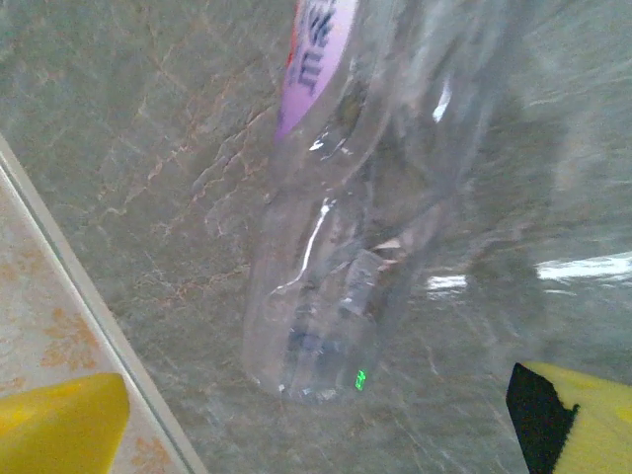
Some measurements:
When the spot at (38, 363) and the spot at (326, 65) are compared by camera distance, the farther is the spot at (38, 363).
Between the spot at (210, 387) and the spot at (440, 127), the greater distance from the camera belongs to the spot at (210, 387).
The z-distance from the camera to the spot at (230, 36) is 0.139 meters.
Out of the spot at (35, 451) and the spot at (571, 123), closest to the camera is the spot at (35, 451).
The direct distance between the spot at (326, 65) and the spot at (440, 127) works out to 0.063 meters.
Taking depth into account, the spot at (35, 451) and the spot at (210, 387) are 0.176 meters apart.
